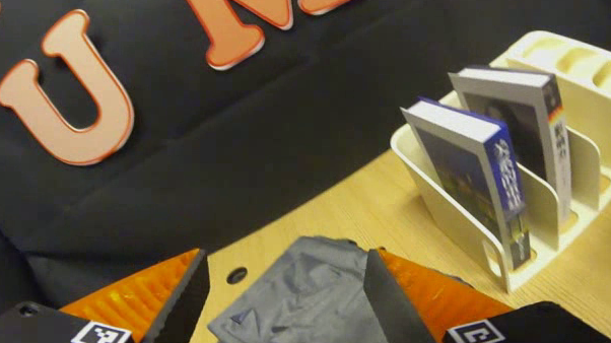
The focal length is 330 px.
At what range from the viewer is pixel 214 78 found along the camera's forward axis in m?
0.572

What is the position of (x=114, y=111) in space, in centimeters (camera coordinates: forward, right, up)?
(54.7, -37.6, 12.3)

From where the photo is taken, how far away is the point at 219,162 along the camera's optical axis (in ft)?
2.219

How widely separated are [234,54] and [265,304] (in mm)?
511

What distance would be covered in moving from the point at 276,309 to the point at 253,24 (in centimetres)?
56.8

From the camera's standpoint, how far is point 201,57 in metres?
0.542

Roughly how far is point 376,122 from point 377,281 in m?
0.626

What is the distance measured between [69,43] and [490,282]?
0.839 m

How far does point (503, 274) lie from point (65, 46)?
816 mm

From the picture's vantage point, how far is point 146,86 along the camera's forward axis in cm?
54.5

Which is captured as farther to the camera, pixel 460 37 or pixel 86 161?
pixel 460 37

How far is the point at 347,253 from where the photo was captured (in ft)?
1.720

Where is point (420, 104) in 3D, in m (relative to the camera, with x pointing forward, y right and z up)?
(0.381, 0.146, 0.091)

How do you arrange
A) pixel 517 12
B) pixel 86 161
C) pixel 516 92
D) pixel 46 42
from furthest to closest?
pixel 517 12
pixel 86 161
pixel 46 42
pixel 516 92

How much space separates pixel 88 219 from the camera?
2.152 feet

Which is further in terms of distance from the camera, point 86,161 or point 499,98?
point 86,161

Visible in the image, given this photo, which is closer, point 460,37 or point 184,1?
point 184,1

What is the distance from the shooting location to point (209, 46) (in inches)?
21.02

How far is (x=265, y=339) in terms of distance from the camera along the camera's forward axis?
43.6 cm

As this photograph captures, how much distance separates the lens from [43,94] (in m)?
0.489

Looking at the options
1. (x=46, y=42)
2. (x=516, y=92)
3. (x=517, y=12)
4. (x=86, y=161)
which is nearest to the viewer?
(x=516, y=92)

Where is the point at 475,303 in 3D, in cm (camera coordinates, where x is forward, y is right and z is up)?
(9.7, 6.1, -5.7)

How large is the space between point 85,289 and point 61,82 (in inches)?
25.85
